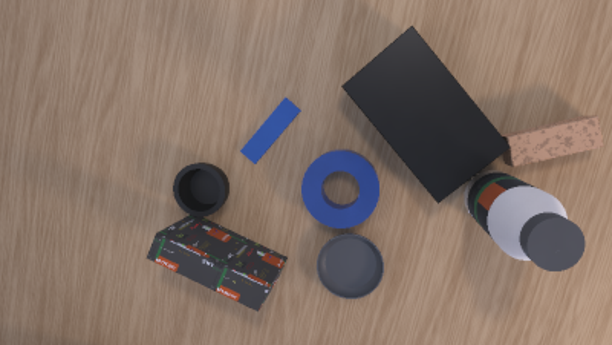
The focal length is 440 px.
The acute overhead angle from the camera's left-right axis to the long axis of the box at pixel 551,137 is 14°.
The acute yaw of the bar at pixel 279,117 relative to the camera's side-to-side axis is 49°.
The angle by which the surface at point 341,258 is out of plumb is 90°.
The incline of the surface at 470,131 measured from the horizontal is 0°.
